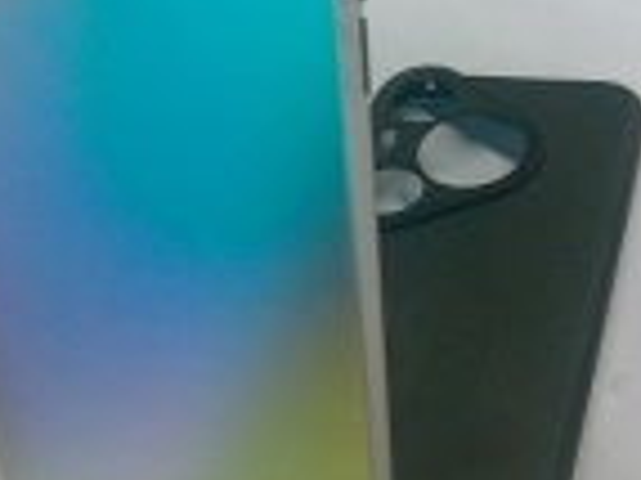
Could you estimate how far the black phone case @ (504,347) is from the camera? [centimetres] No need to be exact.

23

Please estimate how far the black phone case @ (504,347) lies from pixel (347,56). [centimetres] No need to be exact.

12

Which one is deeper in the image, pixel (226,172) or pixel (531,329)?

pixel (531,329)

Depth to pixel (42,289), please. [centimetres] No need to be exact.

15

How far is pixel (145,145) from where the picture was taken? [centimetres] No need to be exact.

14

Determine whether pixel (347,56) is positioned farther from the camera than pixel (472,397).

nope

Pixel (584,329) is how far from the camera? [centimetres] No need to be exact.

23

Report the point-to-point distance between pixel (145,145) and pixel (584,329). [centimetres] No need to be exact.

13

